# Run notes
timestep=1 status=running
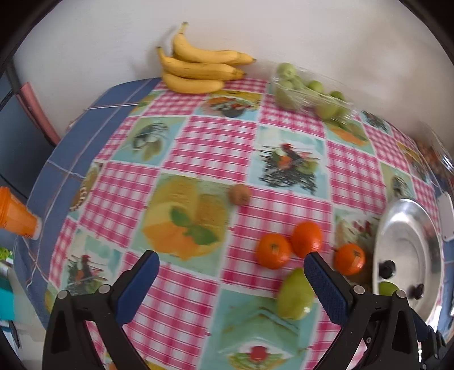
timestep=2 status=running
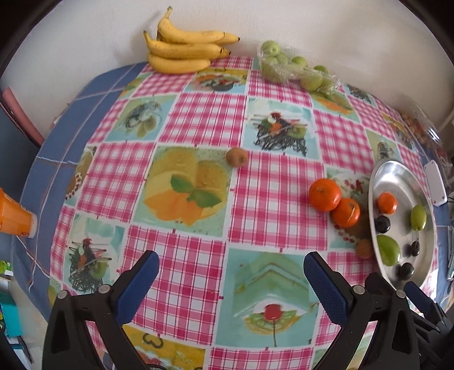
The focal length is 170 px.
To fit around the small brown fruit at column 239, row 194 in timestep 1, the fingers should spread 2.6 cm.
